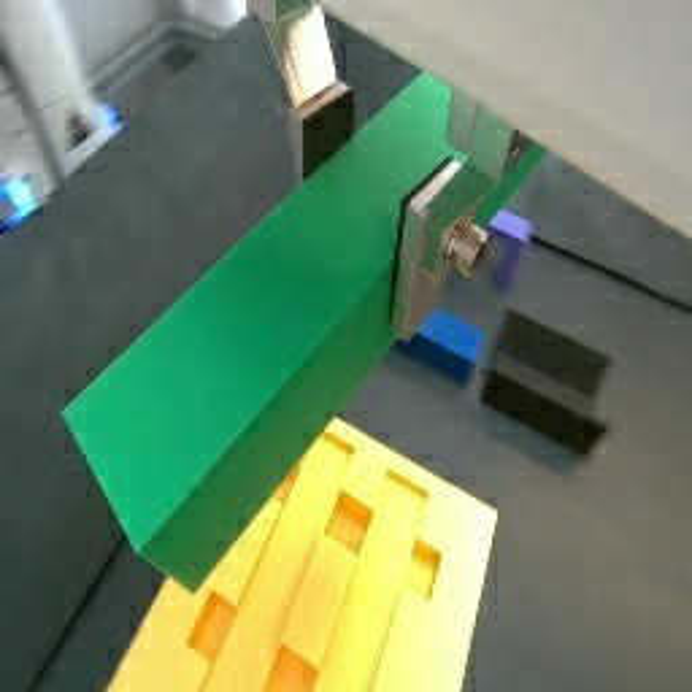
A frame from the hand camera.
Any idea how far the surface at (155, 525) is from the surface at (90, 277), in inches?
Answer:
Roughly 14.2 in in a straight line.
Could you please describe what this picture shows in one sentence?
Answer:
A gripper is holding a long green block above a yellow board with rectangular recesses, with blue, purple and black objects lying on a dark grey surface in the background.
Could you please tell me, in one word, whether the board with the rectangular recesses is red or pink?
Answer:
Yellow
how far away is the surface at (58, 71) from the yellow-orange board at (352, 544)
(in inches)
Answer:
About 19.2 in.
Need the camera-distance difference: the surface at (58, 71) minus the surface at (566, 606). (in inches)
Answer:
3.1 in farther.
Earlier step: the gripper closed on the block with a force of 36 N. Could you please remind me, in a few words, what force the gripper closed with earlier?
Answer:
36 N
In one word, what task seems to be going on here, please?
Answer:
Assembly
